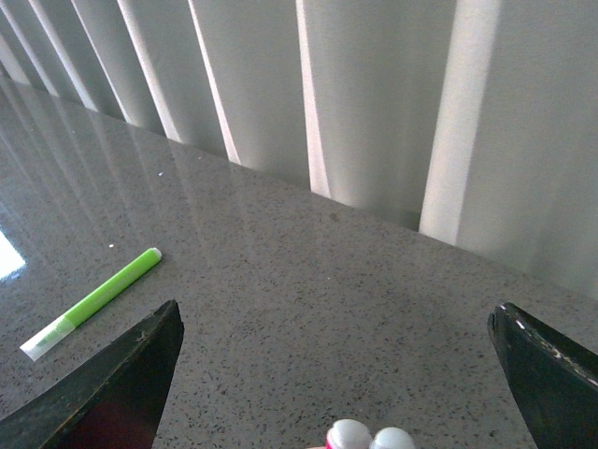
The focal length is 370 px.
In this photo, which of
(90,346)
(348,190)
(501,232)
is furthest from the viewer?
(348,190)

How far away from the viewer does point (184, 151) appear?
0.576m

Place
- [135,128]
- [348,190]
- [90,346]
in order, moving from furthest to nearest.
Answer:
[135,128] → [348,190] → [90,346]

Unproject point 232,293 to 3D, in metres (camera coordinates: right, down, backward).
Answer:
(-0.060, 0.057, -0.333)

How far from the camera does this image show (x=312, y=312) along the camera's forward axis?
1.008 ft

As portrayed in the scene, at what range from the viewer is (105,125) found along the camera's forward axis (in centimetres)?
71.4

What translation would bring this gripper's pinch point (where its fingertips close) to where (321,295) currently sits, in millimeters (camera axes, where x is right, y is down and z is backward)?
(11, 34, -221)

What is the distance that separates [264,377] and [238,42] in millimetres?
339

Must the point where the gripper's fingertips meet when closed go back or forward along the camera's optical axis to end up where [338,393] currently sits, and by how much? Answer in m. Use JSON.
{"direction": "forward", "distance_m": 0.151}

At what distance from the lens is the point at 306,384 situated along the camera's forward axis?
0.850ft

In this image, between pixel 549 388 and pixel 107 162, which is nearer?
pixel 549 388

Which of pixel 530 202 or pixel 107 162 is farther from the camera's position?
pixel 107 162

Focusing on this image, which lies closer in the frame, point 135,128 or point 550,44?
point 550,44

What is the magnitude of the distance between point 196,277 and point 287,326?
0.109 m

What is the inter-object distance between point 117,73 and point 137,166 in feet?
0.619

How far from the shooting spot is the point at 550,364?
0.253ft

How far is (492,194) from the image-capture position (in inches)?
12.09

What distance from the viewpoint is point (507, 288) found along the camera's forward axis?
30.4 centimetres

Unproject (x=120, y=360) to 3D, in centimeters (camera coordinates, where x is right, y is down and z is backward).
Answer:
(-3.6, 2.6, -7.4)

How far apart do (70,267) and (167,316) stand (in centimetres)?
36.6

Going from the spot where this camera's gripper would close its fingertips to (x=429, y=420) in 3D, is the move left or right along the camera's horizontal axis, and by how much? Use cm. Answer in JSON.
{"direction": "right", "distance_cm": 7.3}

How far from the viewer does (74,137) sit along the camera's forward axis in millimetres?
686

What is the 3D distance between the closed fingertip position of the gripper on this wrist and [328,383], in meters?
0.179

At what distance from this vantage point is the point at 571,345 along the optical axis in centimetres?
7.8

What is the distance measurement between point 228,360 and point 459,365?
16.6cm

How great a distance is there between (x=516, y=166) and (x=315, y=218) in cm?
19.7

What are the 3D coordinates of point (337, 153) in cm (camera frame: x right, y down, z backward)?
(4.0, -7.9, -39.1)
